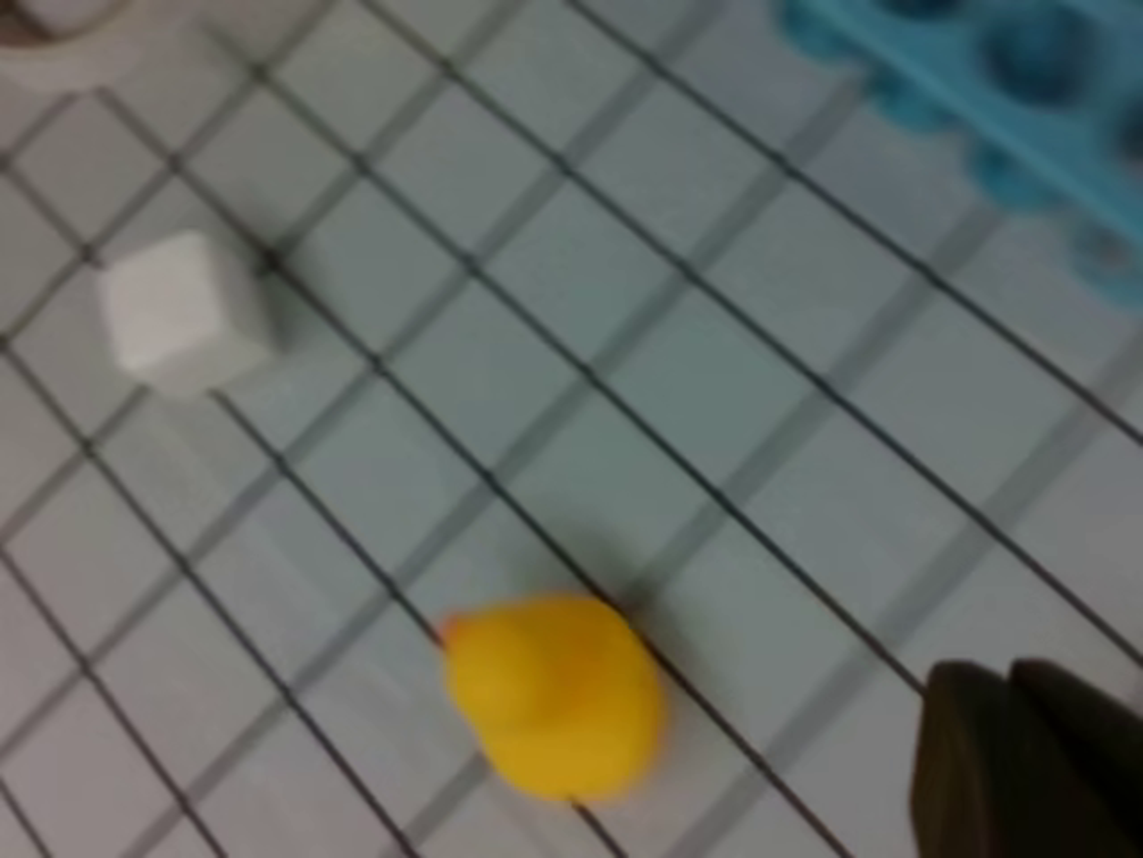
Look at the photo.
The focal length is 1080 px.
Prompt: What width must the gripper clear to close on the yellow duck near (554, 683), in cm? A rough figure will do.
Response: It measures about 5 cm.

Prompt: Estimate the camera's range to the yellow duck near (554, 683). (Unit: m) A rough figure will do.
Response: 0.25 m or so.

